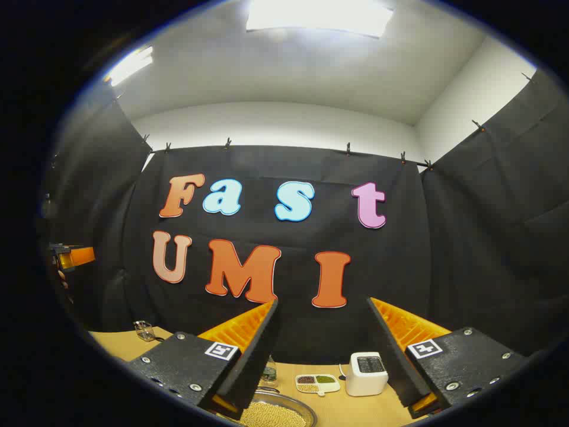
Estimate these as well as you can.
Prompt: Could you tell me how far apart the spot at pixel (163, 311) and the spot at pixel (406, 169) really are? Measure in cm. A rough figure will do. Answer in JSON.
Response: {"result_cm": 150}

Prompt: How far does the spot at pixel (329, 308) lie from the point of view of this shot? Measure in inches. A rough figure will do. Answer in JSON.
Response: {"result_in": 26}

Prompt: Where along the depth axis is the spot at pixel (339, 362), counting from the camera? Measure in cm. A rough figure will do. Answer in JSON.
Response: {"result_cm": 56}

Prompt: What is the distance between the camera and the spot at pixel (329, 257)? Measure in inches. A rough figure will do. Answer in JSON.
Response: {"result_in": 29}

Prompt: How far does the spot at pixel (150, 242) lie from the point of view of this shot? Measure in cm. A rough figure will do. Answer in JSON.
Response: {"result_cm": 81}

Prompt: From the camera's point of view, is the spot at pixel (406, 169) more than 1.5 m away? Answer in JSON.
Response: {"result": false}

